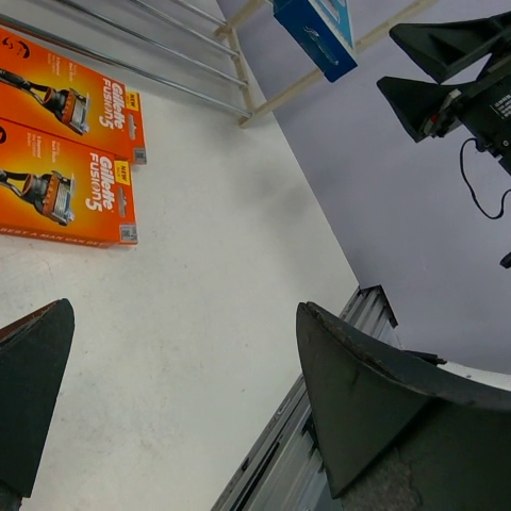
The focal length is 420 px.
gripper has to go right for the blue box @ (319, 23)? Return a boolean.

true

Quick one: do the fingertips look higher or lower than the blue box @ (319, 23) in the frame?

lower

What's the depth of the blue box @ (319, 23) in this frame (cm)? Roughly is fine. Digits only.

41

